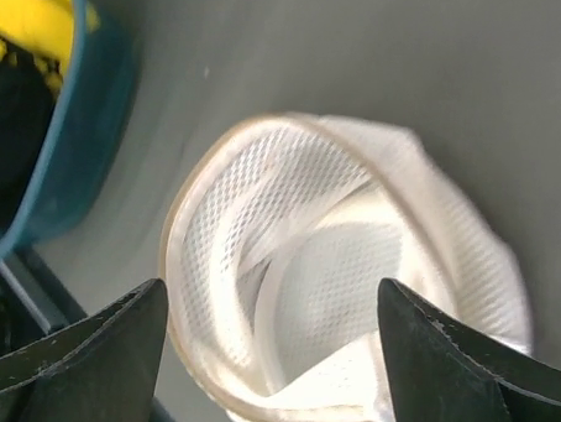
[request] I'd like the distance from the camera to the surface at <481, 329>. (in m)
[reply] Around 0.23 m.
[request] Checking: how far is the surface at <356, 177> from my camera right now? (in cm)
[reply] Around 26 cm.
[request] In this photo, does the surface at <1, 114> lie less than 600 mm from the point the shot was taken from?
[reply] Yes.
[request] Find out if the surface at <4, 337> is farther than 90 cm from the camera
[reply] No.
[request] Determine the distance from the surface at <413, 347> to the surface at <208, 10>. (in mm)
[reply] Around 332 mm.
